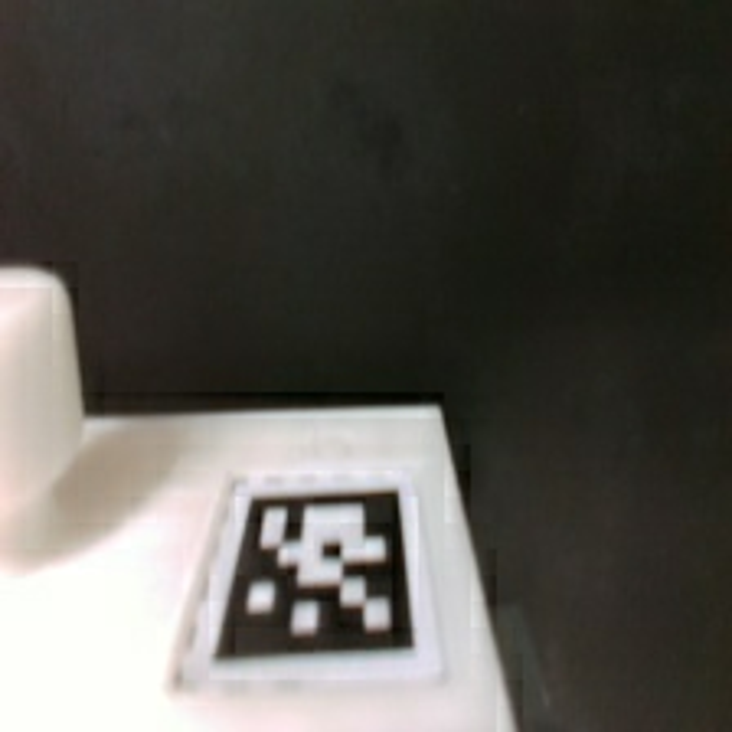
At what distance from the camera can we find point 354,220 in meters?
0.09

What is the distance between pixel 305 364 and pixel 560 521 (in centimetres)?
5.3

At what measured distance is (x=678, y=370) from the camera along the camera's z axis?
3.82 inches

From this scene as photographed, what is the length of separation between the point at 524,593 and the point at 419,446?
3.9 centimetres

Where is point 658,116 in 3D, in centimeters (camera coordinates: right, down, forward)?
(5.0, -2.4, 9.0)

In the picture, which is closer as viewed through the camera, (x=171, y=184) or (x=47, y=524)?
(x=47, y=524)

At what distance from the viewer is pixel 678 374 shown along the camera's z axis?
97 millimetres

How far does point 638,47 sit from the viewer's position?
8.8 cm

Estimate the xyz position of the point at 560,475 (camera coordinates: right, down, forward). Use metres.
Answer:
(0.037, 0.013, 0.100)

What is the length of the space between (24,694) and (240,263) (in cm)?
5.2

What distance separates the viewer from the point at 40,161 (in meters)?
0.09

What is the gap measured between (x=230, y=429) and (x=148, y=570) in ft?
0.07

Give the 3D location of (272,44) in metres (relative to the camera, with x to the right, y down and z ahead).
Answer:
(-0.017, -0.030, 0.087)

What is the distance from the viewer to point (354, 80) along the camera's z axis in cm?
8.8

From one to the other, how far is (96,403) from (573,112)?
3.59 inches

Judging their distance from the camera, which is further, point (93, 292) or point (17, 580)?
point (93, 292)

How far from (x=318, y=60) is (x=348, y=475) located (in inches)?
1.61

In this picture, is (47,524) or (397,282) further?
(397,282)

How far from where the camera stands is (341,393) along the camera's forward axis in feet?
0.32

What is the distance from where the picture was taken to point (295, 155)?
90 millimetres

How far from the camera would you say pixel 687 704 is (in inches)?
4.25
